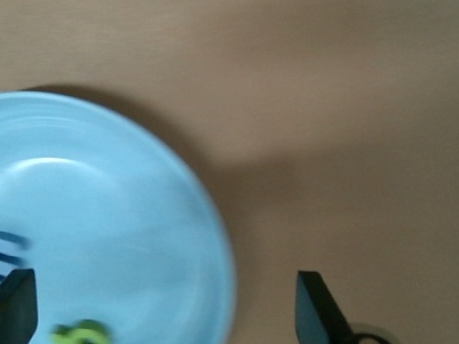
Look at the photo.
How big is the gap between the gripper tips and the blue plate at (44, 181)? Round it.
11 cm from the fingertips.

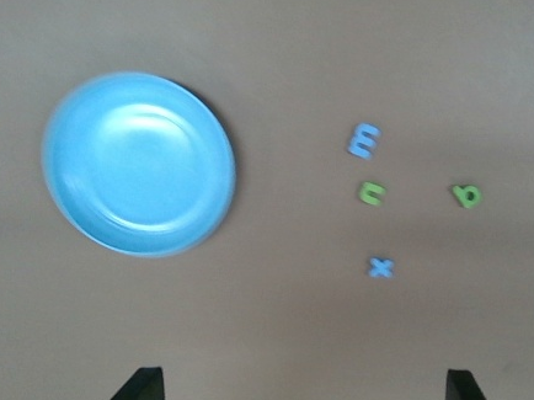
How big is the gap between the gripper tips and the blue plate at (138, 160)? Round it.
44 cm from the fingertips.

